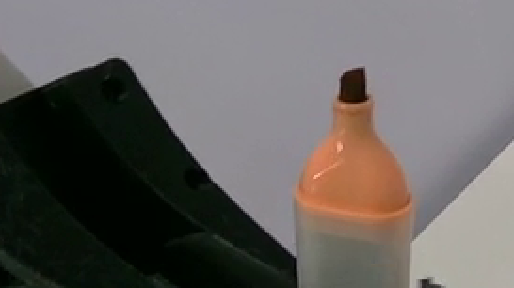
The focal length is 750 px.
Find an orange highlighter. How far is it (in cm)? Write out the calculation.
Location: (353, 192)
Edge pixels: (298, 251), (409, 251)
Apparent size = 409 − 298 = 111 px
Physical size ≈ 2.2 cm
Depth = focal length × physical size / apparent size = 750 × 2.2 / 111 = 14.9 cm
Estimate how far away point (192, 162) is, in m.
0.18
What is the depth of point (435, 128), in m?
0.64
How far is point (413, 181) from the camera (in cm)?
65.6
